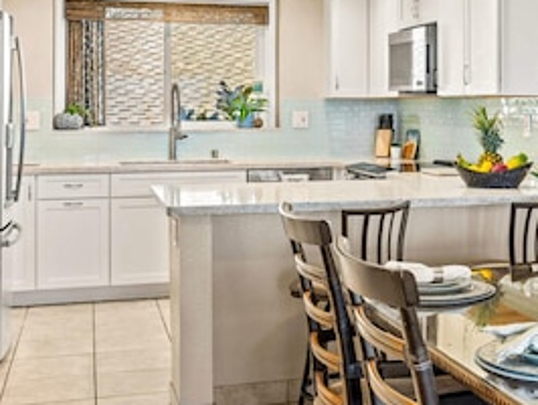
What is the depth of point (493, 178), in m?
4.297
